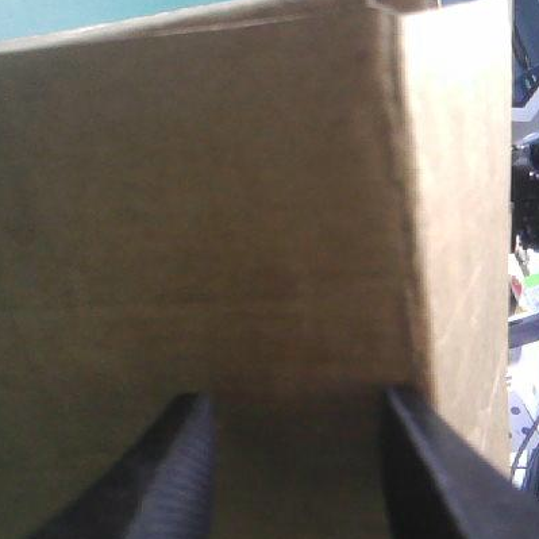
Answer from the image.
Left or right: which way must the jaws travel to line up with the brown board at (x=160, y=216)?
Left

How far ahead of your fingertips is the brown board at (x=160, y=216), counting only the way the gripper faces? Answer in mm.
~7 mm

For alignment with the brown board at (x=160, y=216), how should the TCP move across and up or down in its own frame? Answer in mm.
23 mm left, 40 mm up

